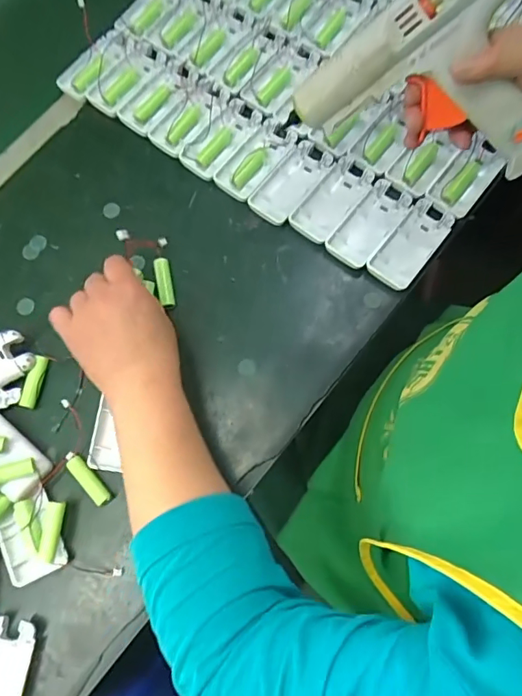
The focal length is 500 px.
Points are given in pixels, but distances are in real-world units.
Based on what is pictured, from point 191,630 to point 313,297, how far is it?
0.312 meters

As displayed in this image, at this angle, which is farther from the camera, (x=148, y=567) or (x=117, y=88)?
(x=117, y=88)

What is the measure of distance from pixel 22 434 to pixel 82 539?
4.30 inches

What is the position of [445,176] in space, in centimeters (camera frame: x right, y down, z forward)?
(18.3, -17.1, 50.3)

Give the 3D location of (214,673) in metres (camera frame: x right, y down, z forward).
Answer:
(-0.027, 0.191, 0.296)

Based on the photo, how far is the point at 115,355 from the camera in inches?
15.45

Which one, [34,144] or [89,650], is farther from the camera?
[34,144]

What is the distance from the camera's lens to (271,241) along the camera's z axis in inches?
20.41

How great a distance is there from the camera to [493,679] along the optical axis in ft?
0.661

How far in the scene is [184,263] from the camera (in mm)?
520

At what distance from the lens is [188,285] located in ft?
1.689

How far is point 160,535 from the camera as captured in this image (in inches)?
13.41

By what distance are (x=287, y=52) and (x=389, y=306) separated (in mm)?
310

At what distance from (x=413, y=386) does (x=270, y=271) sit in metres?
0.209

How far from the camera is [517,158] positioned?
400 millimetres

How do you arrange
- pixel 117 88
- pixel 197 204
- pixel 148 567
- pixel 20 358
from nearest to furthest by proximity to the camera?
pixel 148 567 → pixel 20 358 → pixel 197 204 → pixel 117 88

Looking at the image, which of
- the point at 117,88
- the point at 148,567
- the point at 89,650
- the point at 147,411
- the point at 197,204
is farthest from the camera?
the point at 117,88

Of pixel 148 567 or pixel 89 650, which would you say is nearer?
pixel 148 567

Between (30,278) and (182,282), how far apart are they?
0.164m

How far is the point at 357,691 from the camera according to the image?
24.4 centimetres

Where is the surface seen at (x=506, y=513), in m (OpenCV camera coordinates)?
(0.119, 0.080, 0.246)

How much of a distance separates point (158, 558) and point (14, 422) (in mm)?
229

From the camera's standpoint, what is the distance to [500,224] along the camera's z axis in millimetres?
484
